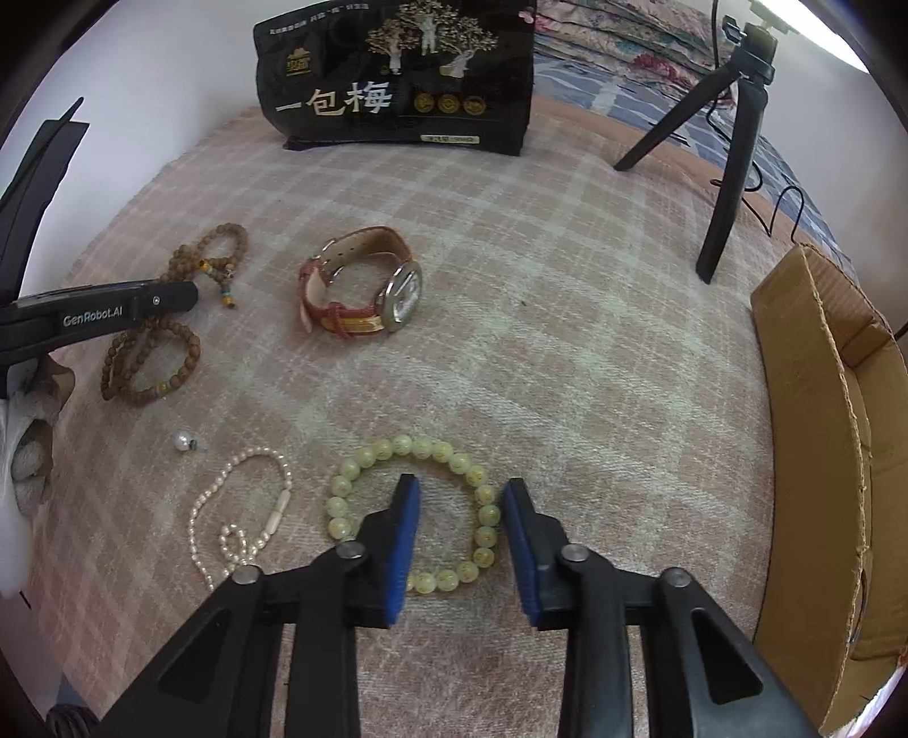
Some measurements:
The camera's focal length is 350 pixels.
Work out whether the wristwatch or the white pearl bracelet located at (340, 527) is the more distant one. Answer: The wristwatch.
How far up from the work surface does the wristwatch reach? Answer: 2.0cm.
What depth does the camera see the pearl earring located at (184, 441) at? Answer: 12.3cm.
